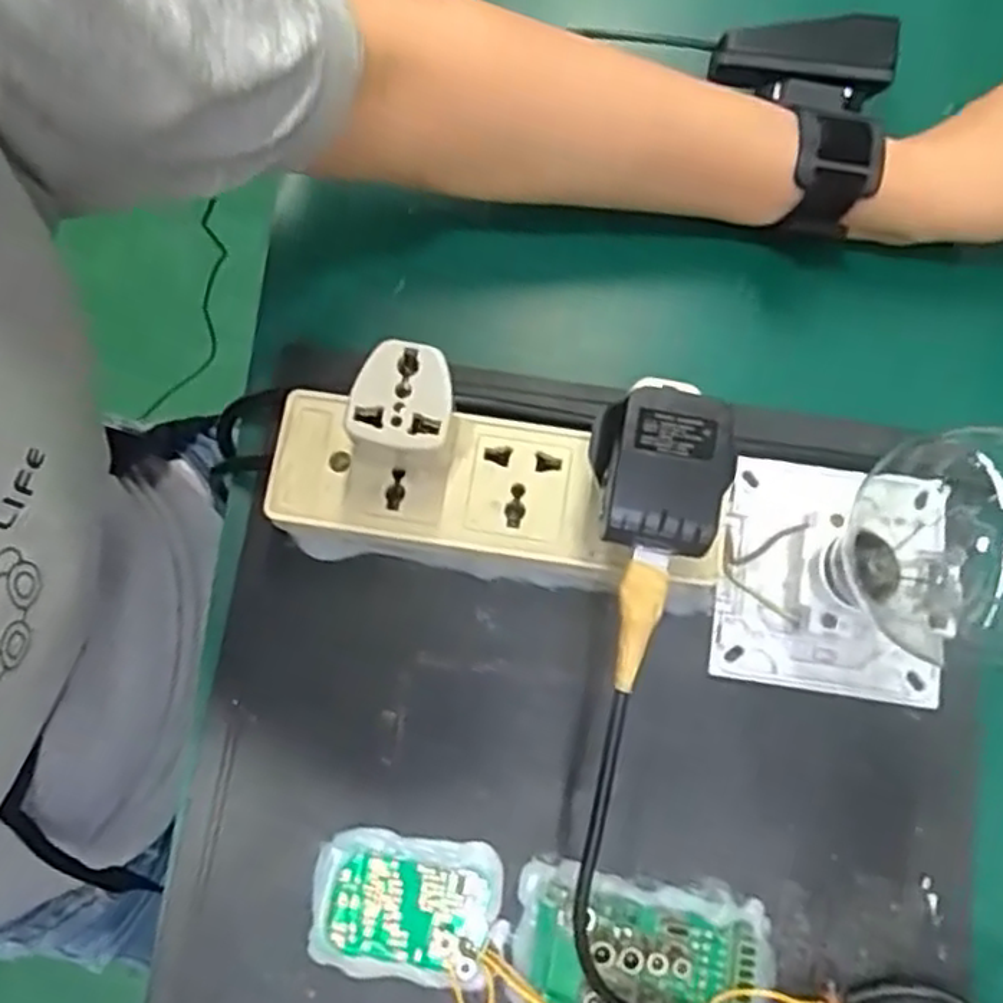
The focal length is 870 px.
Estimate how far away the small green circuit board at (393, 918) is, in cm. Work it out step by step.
Opposite edges: (310, 908), (500, 908)
Real span ≈ 6.9 cm
Span in pixels = 500 - 310 = 190 px
Distance from the camera = focal length * real span / span in pixels = 870 * 6.9 / 190 = 31.6 cm
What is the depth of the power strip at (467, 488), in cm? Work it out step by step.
Opposite edges: (263, 497), (628, 550)
Real span ≈ 14.2 cm
Span in pixels = sqrt((628 - 263)^2 + (550 - 497)^2) = 369 px
Distance from the camera = focal length * real span / span in pixels = 870 * 14.2 / 369 = 33.5 cm
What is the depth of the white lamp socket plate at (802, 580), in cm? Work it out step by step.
Opposite edges: (824, 468), (824, 694)
Real span ≈ 8.6 cm
Span in pixels = 694 - 468 = 226 px
Distance from the camera = focal length * real span / span in pixels = 870 * 8.6 / 226 = 33.1 cm
